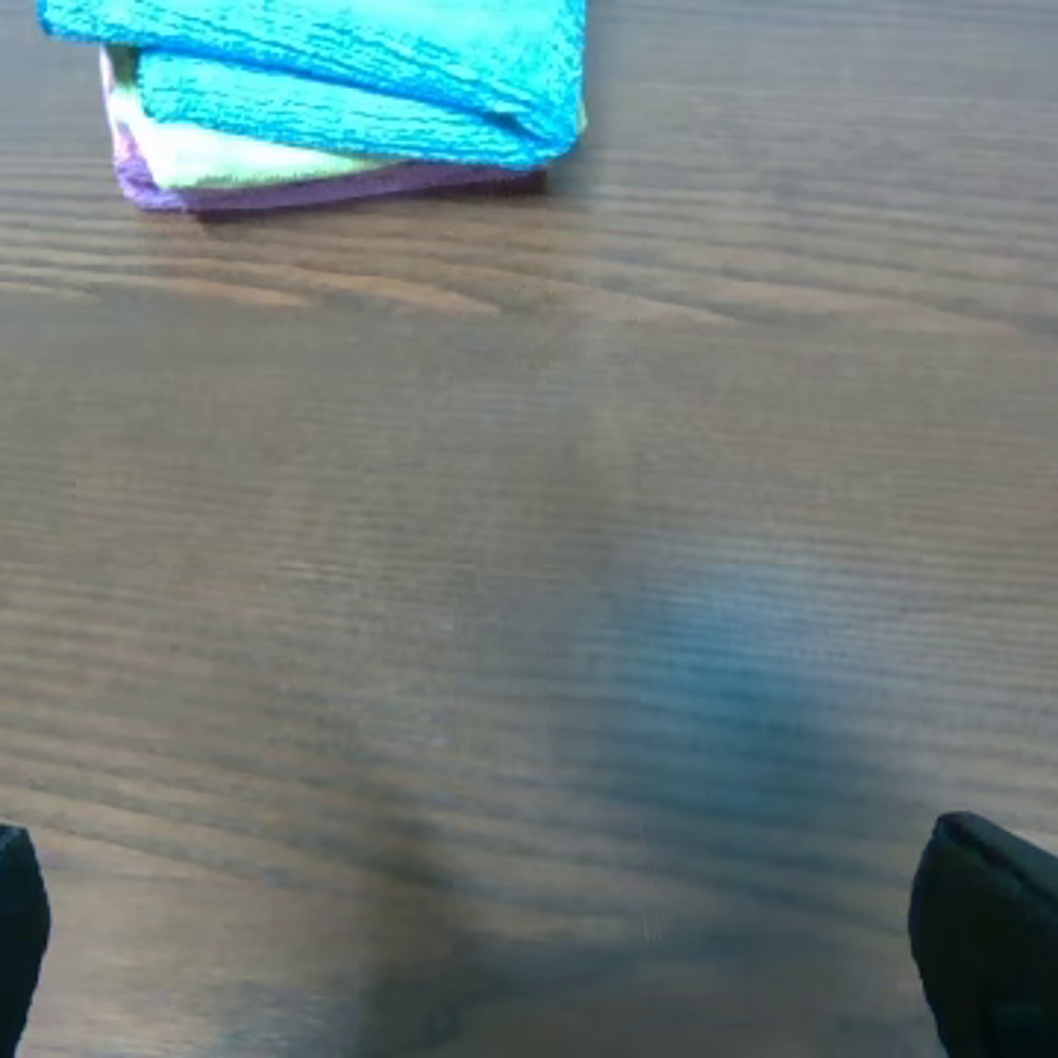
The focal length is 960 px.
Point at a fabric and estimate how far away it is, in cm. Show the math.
Location: (424, 77)
Endpoints: (139, 85), (580, 85)
Size in the image = 580 - 139 = 441 px
Physical size: about 13.3 cm
Distance = focal length * physical size / size in the image = 960 * 13.3 / 441 = 29.0 cm
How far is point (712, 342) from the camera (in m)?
0.288
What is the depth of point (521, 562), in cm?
24.3
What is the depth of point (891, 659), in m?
0.223
